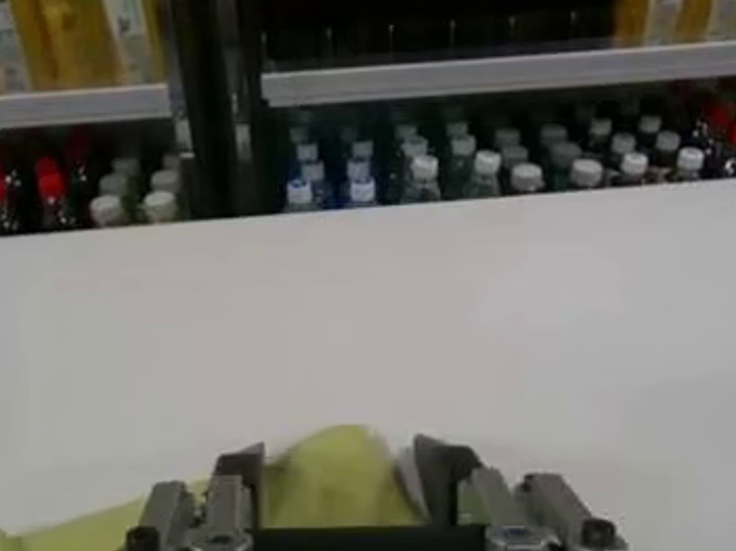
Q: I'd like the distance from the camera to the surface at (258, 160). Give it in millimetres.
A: 807mm
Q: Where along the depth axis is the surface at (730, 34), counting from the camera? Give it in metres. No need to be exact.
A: 0.88m
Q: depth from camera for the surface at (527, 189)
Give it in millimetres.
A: 925mm
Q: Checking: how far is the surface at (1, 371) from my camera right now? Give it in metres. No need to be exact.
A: 0.28m
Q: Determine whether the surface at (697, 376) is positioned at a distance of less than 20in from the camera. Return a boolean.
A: true
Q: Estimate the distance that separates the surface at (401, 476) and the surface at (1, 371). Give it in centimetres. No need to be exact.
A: 17cm
